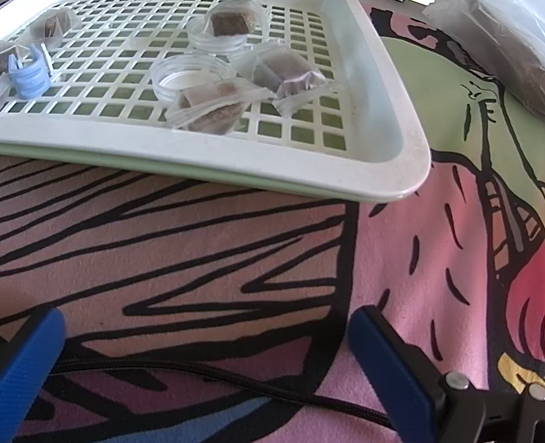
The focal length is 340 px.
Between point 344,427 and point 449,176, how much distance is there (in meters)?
0.138

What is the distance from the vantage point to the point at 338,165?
111 mm

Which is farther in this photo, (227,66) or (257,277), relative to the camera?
(227,66)

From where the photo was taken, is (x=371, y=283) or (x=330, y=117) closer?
(x=371, y=283)

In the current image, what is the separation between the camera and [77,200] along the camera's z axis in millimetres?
128

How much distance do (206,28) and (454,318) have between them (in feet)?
0.645

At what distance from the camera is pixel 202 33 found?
0.589 ft

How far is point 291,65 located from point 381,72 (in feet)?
0.153

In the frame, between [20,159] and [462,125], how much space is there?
270 mm

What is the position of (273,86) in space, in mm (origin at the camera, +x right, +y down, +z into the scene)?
(2, -63, 152)

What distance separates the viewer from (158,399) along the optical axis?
3.63 inches

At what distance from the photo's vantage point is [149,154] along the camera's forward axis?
10.1 centimetres

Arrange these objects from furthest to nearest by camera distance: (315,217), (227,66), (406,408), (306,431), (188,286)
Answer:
1. (227,66)
2. (315,217)
3. (188,286)
4. (306,431)
5. (406,408)

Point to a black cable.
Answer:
[214,374]

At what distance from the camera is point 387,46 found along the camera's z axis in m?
0.257

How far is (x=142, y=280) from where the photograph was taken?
0.115m

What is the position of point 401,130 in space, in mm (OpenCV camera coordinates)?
(54, -36, 129)

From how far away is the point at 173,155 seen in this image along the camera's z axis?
0.333ft
